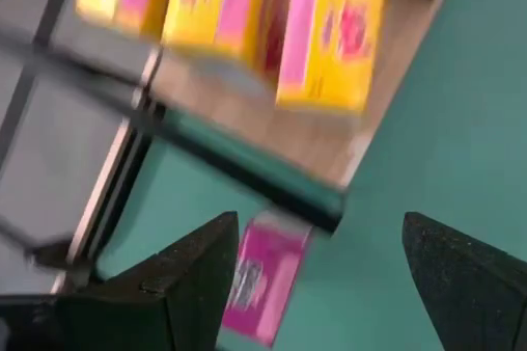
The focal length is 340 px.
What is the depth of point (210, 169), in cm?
33.6
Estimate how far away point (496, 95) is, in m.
0.287
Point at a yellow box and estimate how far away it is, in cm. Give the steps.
Pixel: (335, 11)
Endpoints: (285, 35), (375, 48)
Span in the image = √((375 - 285)² + (48 - 35)²) = 91 px
Actual span ≈ 4.4 cm
Distance from the camera = focal length × actual span / span in the image = 340 × 4.4 / 91 = 16.4 cm
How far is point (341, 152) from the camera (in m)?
0.270
